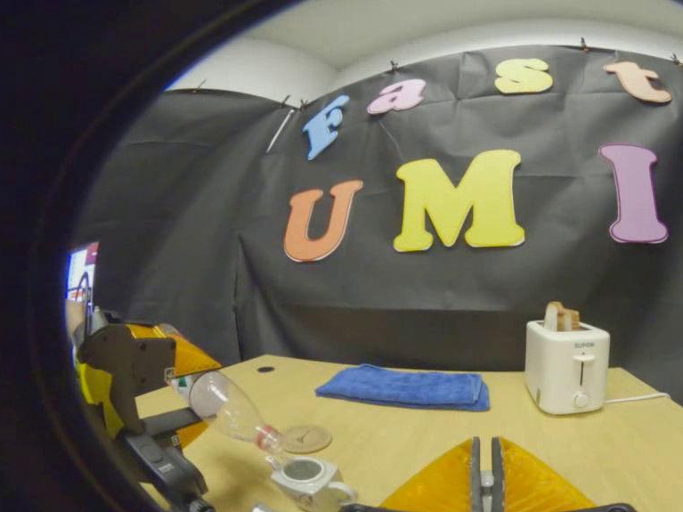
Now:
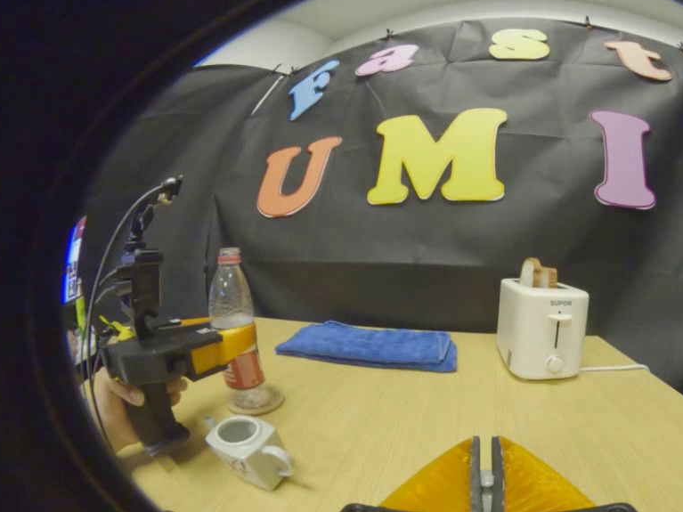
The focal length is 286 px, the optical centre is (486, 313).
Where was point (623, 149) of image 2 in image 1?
[633, 183]
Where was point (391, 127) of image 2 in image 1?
[410, 172]
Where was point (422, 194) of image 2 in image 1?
[447, 241]
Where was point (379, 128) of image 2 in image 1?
[399, 173]
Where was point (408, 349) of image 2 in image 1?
[443, 391]
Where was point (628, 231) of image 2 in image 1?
[643, 266]
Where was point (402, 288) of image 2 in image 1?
[434, 330]
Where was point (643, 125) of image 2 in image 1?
[650, 155]
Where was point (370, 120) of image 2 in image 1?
[388, 163]
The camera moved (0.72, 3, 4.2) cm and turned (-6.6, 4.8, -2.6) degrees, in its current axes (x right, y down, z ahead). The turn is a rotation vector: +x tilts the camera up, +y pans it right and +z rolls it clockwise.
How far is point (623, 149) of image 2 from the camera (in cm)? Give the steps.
In image 1: (633, 183)
Lens distortion: too large to triangulate
Depth ≈ 51.2 cm
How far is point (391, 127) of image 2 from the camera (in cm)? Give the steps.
In image 1: (410, 172)
Lens distortion: too large to triangulate
Depth ≈ 58.1 cm
